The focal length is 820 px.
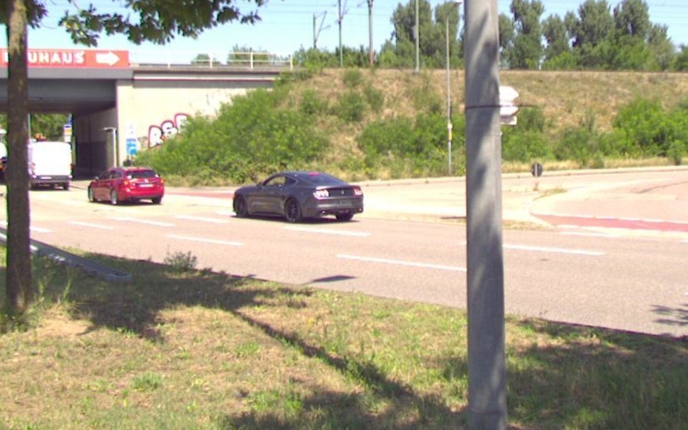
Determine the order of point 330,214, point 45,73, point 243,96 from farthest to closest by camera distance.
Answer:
point 243,96
point 45,73
point 330,214

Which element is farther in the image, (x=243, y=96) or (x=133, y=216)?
(x=243, y=96)

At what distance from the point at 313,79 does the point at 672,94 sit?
86.2 feet

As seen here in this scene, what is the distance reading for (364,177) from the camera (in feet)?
139

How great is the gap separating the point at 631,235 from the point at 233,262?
9605mm

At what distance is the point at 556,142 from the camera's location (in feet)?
165

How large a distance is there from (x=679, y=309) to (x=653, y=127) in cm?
4509

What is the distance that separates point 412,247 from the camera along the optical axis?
52.0 ft

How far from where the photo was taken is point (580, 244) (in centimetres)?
1599

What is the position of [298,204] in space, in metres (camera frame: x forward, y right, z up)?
(21.70, -1.19, 0.27)

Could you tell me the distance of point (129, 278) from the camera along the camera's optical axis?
10.1 m

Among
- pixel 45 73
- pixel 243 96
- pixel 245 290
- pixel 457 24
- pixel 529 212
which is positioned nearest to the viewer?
pixel 457 24

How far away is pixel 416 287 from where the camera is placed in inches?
406

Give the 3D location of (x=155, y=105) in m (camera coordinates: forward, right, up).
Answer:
(50.81, -11.65, 6.58)

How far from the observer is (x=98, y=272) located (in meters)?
10.7

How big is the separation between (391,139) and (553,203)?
17.4m

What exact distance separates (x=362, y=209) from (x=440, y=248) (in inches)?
223

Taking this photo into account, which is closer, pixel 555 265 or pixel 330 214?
pixel 555 265

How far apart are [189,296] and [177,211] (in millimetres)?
21270

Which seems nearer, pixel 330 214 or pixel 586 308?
pixel 586 308

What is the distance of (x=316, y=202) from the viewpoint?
20975mm

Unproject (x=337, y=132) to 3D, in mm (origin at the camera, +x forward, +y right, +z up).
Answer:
(46293, -349, 4565)

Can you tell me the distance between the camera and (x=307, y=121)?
45.2 m
